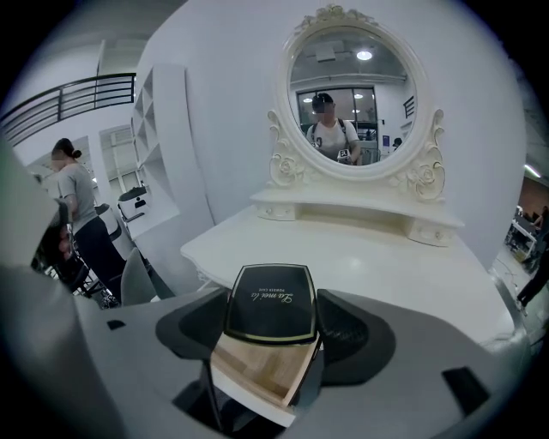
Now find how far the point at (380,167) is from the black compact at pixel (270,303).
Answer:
19.5 in.
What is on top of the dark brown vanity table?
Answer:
The vanity table is white, not dark brown; an oval mirror stands on it.
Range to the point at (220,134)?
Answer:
24.9 in.
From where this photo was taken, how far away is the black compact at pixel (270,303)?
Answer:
3.3 in.
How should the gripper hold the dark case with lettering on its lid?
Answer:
Gently by its sides, keeping it closed.
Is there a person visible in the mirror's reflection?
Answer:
Yes, someone in a light top is reflected in it.
